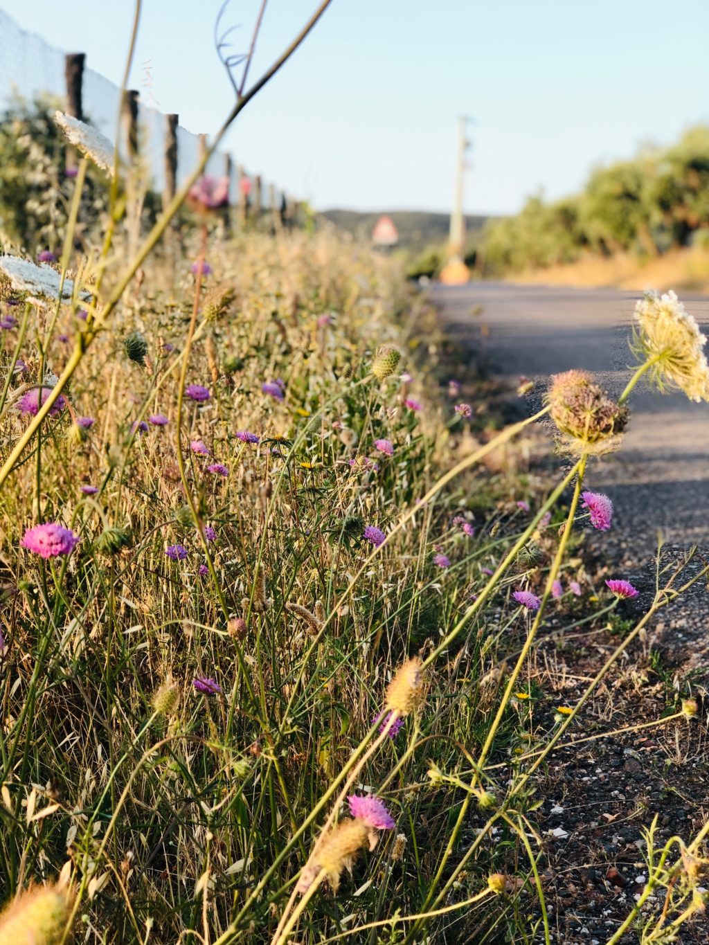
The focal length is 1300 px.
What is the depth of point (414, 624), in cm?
131.9
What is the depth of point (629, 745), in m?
1.222
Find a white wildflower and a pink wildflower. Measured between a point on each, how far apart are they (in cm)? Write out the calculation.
White wildflower: at (87, 140), depth ~ 90.0 cm
Pink wildflower: at (49, 540), depth ~ 87.4 cm
Offset in the image plane ~ 27.6 cm
Depth offset = 90.0 - 87.4 = 2.6 cm
Straight-line distance = sqrt(offset in the image plane**2 + depth offset**2) = sqrt(27.6**2 + 2.6**2) = 27.7 cm
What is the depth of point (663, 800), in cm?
112.8
